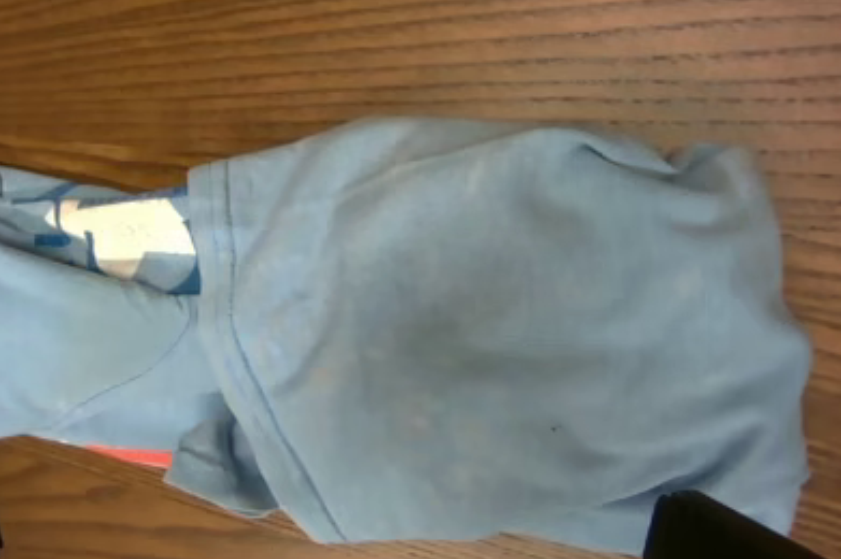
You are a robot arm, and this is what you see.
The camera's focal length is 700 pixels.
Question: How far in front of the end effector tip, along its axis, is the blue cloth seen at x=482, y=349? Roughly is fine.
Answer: Approximately 14 cm.

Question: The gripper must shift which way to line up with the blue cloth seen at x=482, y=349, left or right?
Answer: Right.

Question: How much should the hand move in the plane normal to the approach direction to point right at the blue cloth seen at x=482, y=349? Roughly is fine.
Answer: Right by 6 cm and down by 5 cm.

